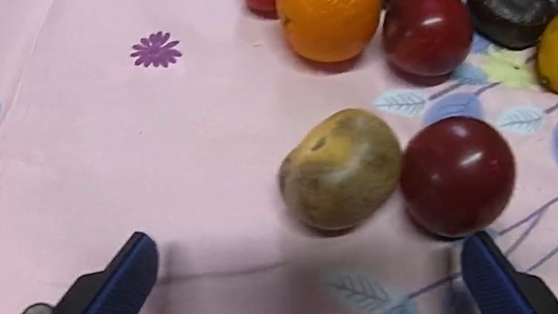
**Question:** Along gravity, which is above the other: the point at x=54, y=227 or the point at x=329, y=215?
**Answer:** It's the point at x=329, y=215.

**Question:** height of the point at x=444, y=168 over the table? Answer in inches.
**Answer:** It's 1.2 in up.

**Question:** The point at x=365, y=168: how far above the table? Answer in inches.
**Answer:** It's 1.1 in up.

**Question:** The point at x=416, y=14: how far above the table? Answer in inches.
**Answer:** It's 1.1 in up.

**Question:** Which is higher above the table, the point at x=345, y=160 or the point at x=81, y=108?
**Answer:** It's the point at x=345, y=160.

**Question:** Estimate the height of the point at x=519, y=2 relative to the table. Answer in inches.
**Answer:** Its height is 0.7 in.

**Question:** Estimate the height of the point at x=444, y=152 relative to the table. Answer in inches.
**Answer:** Its height is 1.2 in.

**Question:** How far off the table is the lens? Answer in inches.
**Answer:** It's 5.1 in up.

